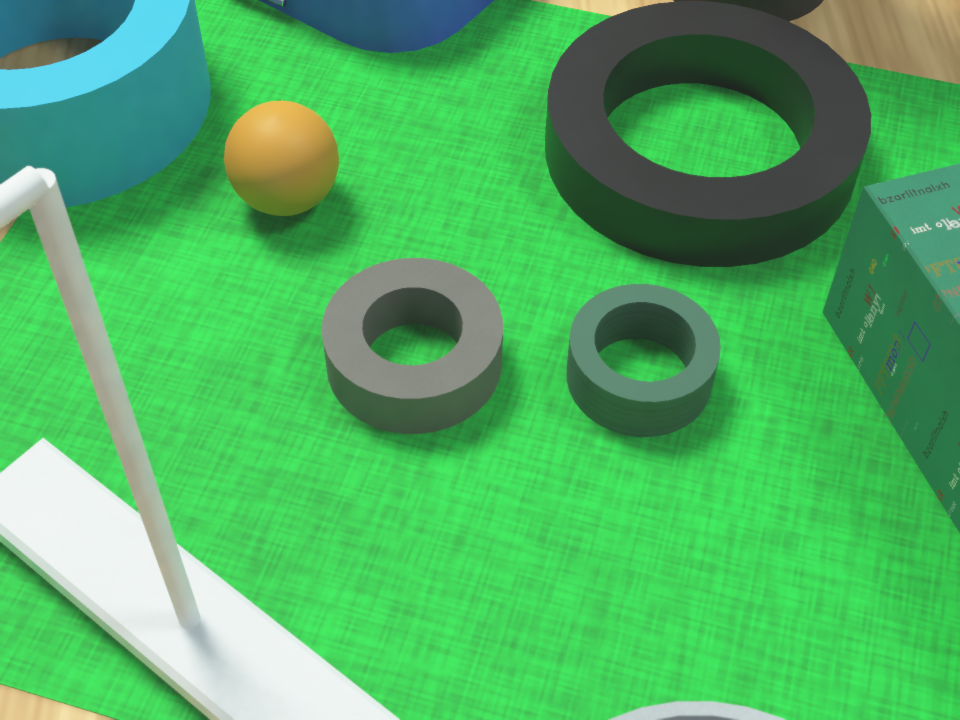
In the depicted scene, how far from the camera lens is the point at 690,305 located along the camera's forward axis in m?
0.440

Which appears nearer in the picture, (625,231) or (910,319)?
(910,319)

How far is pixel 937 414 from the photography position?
406 millimetres

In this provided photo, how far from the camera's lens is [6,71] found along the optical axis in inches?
18.21

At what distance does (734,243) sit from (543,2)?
158 millimetres

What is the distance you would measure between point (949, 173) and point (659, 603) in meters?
0.159

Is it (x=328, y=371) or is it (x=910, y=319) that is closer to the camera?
(x=910, y=319)

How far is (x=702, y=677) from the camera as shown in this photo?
382mm

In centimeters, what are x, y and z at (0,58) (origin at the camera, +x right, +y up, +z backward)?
(-19.0, 11.9, -54.1)

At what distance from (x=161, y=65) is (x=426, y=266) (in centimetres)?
12.0

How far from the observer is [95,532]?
1.296 feet

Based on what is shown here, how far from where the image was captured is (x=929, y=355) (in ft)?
1.318

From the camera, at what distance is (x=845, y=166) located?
1.550 ft

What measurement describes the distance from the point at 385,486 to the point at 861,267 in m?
0.164

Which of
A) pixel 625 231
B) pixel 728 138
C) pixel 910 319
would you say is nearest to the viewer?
pixel 910 319

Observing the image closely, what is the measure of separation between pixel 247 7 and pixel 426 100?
9.3 cm

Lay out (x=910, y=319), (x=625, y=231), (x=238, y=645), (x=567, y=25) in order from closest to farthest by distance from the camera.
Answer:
(x=238, y=645) → (x=910, y=319) → (x=625, y=231) → (x=567, y=25)

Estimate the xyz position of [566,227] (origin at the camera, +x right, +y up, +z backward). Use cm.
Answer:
(3.1, 4.7, -48.6)

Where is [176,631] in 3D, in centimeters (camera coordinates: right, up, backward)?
(-8.4, -7.5, -37.6)

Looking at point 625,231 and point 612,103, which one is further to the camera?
point 612,103

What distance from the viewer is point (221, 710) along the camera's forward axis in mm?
363

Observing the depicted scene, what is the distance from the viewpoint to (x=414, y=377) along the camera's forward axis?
421mm

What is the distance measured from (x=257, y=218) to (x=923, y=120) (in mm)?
255
